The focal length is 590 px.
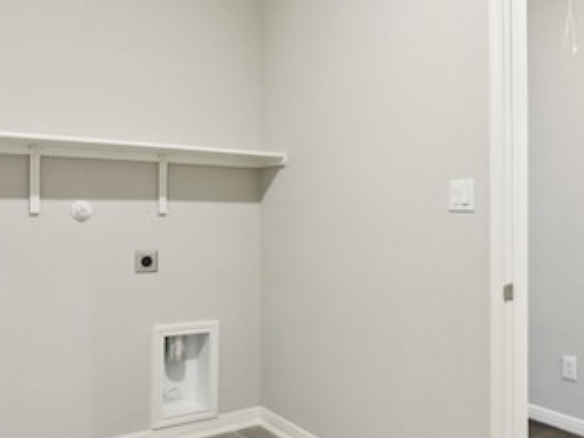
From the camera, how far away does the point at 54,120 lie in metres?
2.76

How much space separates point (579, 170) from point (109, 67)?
245 cm

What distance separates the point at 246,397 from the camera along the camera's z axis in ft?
10.8

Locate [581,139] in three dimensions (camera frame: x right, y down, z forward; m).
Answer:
(1.53, -0.42, 3.08)

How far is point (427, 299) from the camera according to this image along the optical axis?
2261 millimetres

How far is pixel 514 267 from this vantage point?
77.8 inches

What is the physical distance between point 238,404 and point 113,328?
0.85 m

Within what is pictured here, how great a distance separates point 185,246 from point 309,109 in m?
0.95

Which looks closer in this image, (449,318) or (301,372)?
(449,318)

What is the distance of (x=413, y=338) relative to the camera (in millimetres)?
2323

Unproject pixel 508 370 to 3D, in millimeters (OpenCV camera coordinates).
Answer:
(729, 507, 1957)

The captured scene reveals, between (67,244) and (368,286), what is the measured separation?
4.57 feet

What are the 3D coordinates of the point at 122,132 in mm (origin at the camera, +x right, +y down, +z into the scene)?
(-825, -422, 2938)

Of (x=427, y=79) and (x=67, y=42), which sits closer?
(x=427, y=79)

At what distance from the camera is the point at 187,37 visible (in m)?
3.12

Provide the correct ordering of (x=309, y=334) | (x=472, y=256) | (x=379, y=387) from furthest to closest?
(x=309, y=334)
(x=379, y=387)
(x=472, y=256)

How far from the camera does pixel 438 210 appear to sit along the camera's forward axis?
220 cm

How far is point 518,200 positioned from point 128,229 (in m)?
1.84

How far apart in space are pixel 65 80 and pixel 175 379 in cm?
161

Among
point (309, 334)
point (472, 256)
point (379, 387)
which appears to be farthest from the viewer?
point (309, 334)

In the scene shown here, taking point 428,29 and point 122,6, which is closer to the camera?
point 428,29

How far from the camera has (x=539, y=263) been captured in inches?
130

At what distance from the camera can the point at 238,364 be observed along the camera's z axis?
3274 mm
